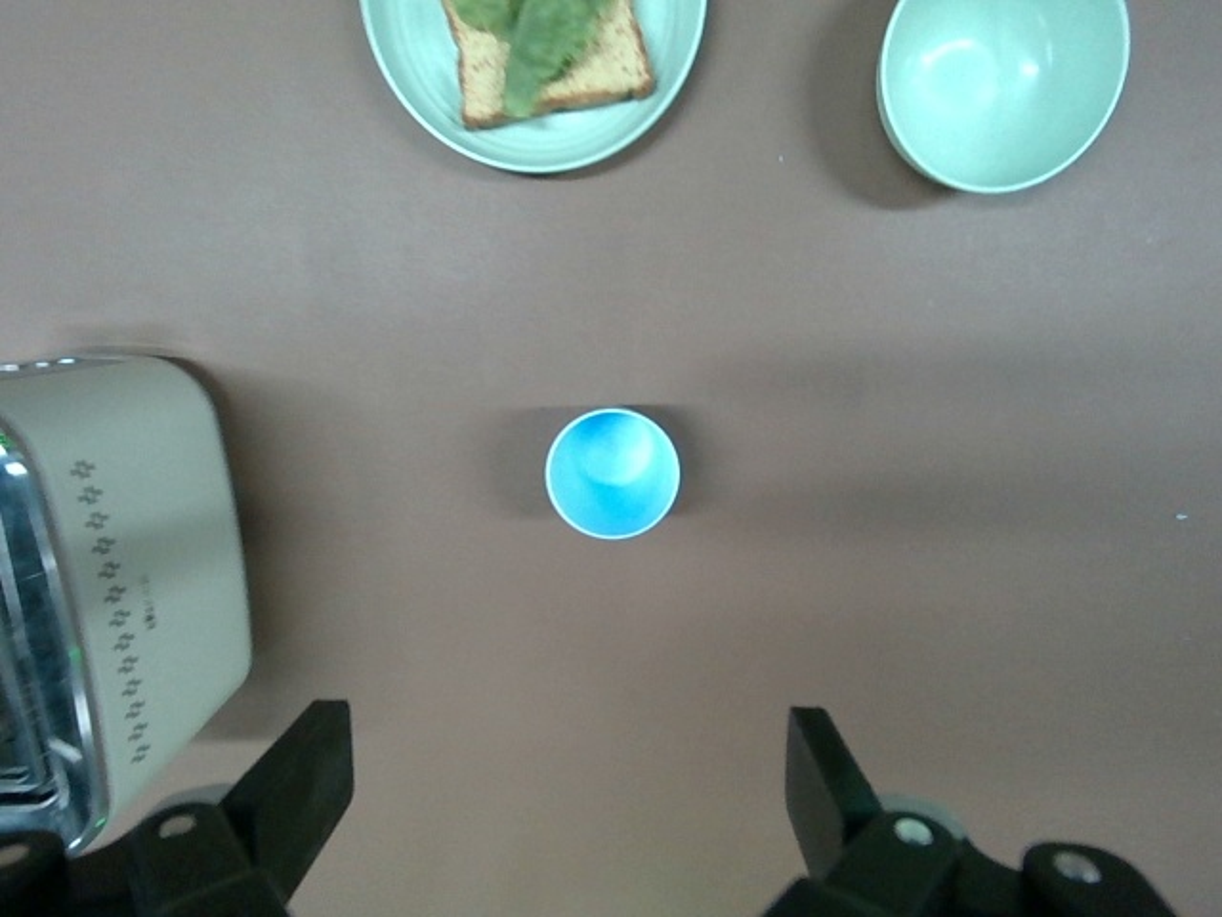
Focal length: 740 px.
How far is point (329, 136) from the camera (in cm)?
46.2
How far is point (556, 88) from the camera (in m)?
0.434
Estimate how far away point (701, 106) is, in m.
0.457
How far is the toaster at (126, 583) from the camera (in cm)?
41.6
